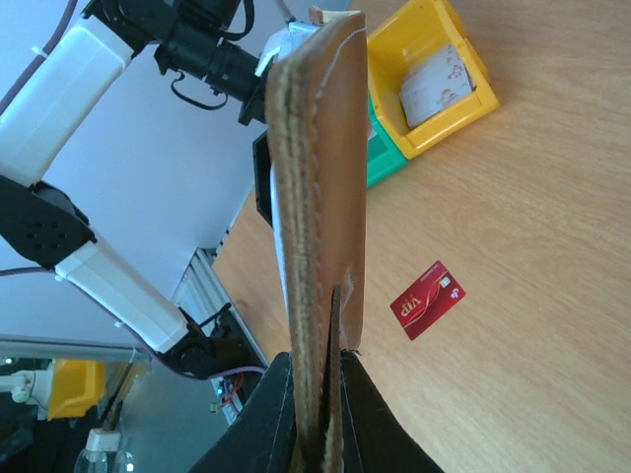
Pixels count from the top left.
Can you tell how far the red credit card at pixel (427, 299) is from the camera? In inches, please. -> approx. 17.7 in
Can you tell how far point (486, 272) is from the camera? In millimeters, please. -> approx. 408 mm
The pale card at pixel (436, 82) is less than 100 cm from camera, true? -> yes
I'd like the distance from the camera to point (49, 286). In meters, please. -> approx. 0.755 m
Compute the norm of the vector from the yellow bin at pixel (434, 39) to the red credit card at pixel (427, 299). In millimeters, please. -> approx. 342 mm
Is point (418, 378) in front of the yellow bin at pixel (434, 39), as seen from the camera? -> yes
